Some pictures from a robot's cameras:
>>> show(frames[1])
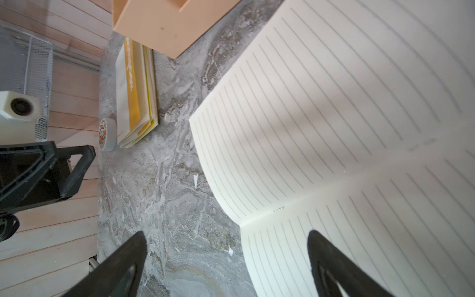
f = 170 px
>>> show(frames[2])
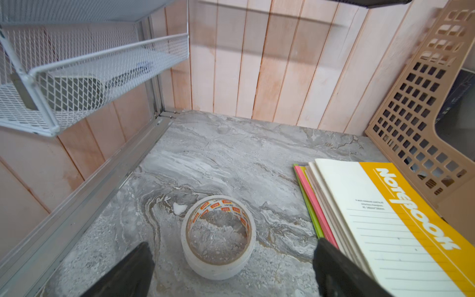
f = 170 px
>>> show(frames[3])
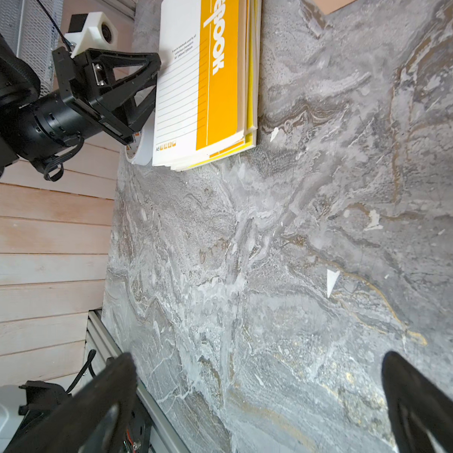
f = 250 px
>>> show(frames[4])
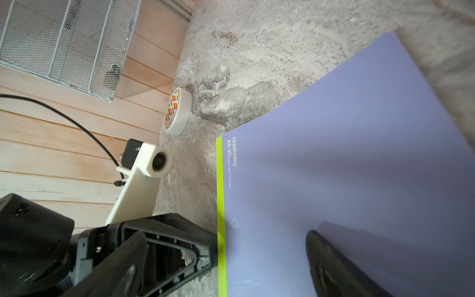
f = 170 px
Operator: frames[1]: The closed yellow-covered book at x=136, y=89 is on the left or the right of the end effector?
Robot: Left
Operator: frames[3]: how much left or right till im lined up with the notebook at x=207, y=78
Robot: Left by 2.3 in
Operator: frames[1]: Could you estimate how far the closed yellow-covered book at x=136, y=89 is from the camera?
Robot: 12.3 in
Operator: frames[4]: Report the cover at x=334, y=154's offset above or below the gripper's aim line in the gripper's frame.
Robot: Up by 1.6 in
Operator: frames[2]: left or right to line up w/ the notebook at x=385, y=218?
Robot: Right
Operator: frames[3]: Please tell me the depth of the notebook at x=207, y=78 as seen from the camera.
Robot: 10.4 in
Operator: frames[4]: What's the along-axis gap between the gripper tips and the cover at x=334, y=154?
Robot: 0.9 in
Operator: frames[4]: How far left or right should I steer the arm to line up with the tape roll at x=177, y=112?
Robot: Left by 3.8 in
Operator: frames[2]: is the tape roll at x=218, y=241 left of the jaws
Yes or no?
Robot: Yes
